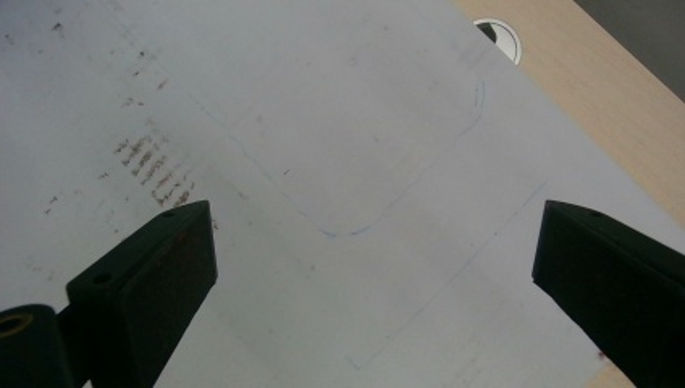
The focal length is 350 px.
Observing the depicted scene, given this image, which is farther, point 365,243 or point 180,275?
point 365,243

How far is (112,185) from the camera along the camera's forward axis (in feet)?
0.92

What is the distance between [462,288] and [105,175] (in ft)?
0.97

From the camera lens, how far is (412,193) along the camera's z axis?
0.896 feet

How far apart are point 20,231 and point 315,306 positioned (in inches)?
9.59

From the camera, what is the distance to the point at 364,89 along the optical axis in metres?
0.28

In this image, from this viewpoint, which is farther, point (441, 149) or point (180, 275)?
point (441, 149)

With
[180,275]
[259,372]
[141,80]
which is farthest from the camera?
[141,80]

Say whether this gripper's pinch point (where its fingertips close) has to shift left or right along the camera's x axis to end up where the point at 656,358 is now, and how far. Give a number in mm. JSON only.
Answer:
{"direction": "right", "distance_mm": 49}

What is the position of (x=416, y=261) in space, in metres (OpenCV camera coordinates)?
(0.057, 0.052, 0.269)

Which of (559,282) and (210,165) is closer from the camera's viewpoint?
(559,282)

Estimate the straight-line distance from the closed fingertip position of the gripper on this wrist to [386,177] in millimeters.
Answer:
166

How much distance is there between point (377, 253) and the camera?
270mm

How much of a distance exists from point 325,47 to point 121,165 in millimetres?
189

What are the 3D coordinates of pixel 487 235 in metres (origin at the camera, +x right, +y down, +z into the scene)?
(0.111, 0.032, 0.269)

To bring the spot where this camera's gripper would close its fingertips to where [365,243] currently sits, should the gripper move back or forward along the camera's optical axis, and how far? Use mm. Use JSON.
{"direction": "forward", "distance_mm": 159}

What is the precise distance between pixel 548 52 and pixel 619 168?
0.370ft

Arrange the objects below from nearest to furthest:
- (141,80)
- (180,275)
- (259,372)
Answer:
1. (180,275)
2. (259,372)
3. (141,80)

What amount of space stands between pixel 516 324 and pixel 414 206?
11.7 centimetres

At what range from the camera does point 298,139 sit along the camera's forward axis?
0.914 feet

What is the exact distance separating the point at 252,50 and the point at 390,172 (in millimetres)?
149

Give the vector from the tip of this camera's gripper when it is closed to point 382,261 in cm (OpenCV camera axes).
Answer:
(2.2, 4.5, 15.7)

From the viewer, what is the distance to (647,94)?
0.970ft

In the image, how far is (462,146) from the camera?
0.28 meters

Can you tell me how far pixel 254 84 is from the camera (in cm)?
28.3

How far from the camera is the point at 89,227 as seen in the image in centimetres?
27.7

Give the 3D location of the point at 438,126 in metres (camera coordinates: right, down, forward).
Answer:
(0.076, -0.053, 0.277)
